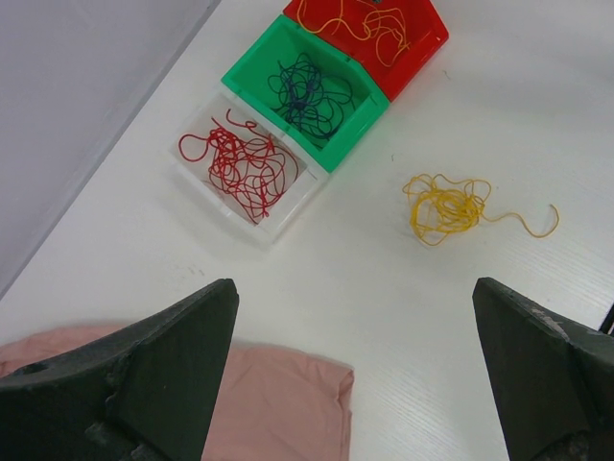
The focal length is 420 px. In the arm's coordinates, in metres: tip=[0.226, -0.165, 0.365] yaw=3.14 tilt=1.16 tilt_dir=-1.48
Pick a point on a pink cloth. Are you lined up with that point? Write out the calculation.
Pink cloth: at (280, 417)
Where the gripper would land if lowered straight down: (425, 324)
Gap right in the image ≈ -0.172 m
Gap up in the image ≈ -0.103 m
Image right, in the arm's axes = (cos(yaw), sin(yaw)) = (cos(3.14), sin(3.14)) = (-1.000, 0.002)
Image up, in the arm's axes = (-sin(yaw), cos(yaw)) = (-0.002, -1.000)
Move = gap right · image right + gap up · image up = -0.172 · (-1.000, 0.002) + (-0.103) · (-0.002, -1.000) = (0.172, 0.103) m
Target = tip + move = (0.226, -0.165) + (0.172, 0.103) = (0.398, -0.062) m
Length of the move = √(0.172² + 0.103²) = 0.200 m
Lined up (within 0.02 m)? 0.200 ≥ 0.02, so no
